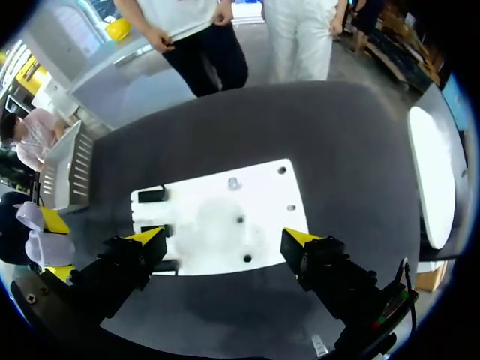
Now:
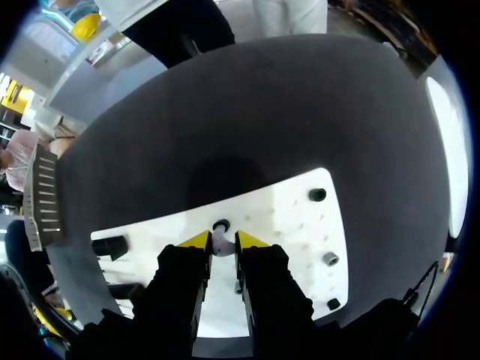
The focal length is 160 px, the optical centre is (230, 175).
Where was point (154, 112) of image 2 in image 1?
[196, 122]
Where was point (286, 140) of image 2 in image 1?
[269, 145]
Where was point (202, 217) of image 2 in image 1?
[222, 178]
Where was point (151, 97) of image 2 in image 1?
[194, 112]
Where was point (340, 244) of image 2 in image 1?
[297, 201]
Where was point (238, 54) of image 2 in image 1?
[249, 94]
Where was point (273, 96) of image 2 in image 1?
[265, 123]
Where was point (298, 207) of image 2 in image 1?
[271, 177]
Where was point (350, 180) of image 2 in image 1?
[304, 168]
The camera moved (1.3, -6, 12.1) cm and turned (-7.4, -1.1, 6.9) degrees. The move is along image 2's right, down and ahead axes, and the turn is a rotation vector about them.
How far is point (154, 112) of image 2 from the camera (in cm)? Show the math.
Same point in image 1: (196, 122)
Lens distortion: too large to triangulate
Estimated depth ≈ 15.6 cm
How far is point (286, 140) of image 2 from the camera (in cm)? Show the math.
Same point in image 1: (269, 145)
Lens distortion: small
Corrected for the turn = (269, 145) rotated by (7.4, 1.1, -6.9) degrees = (268, 118)
Disparity in y = 118 - 140 = -22 px
Pixels from centre = 118 - 175 = -57 px
Depth = (focal length * move down - pixels from centre * move ahead) / disparity = (160 * (-6) - (-57) * 12.1) / (-22) = (-960 - (-689.7)) / (-22) = -270.3 / (-22) = 12.3 cm
